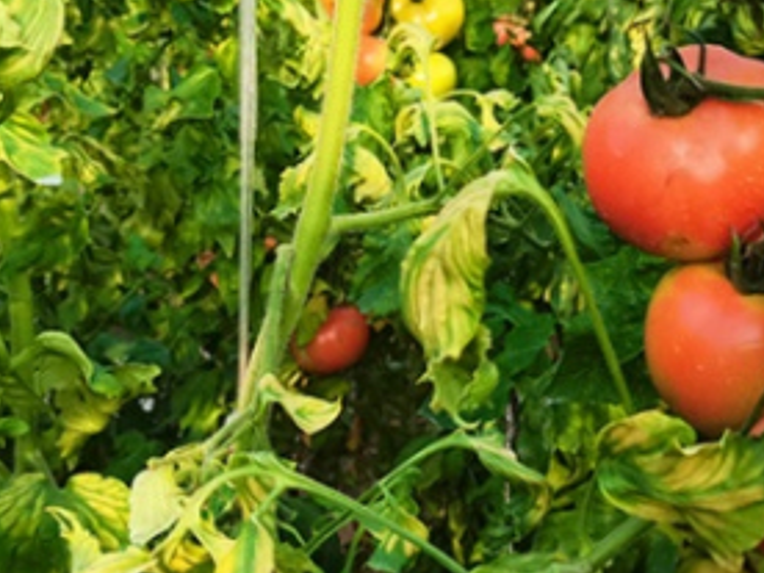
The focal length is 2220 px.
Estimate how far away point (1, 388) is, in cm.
98.1
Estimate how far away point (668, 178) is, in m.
0.704
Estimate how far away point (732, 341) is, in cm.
70.3
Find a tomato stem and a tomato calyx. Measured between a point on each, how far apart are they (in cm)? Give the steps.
Tomato stem: pixel (582, 283), depth ≈ 79.6 cm
Tomato calyx: pixel (693, 84), depth ≈ 70.9 cm
Difference in the image plane ≈ 6.9 cm
Depth difference = 79.6 - 70.9 = 8.7 cm
Total distance = sqrt(difference in the image plane^2 + depth difference^2) = sqrt(6.9^2 + 8.7^2) = 11.1 cm
